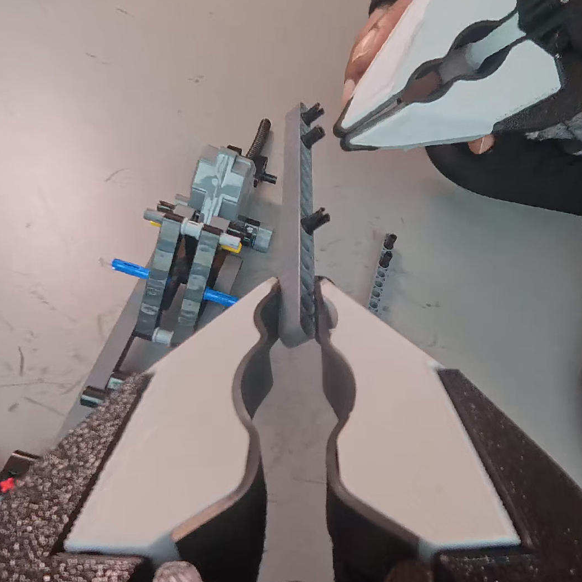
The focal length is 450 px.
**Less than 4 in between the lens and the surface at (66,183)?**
No.

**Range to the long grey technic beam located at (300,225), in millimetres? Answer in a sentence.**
From the lens, the long grey technic beam located at (300,225) is about 149 mm away.

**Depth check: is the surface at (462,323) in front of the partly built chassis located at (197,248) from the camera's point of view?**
No.

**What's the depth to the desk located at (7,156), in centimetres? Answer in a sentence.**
The camera is separated from the desk located at (7,156) by 26.1 cm.

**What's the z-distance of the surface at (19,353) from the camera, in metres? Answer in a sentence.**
The surface at (19,353) appears at a camera distance of 0.192 m.

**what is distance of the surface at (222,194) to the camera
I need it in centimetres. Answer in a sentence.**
The surface at (222,194) appears at a camera distance of 21.3 cm.

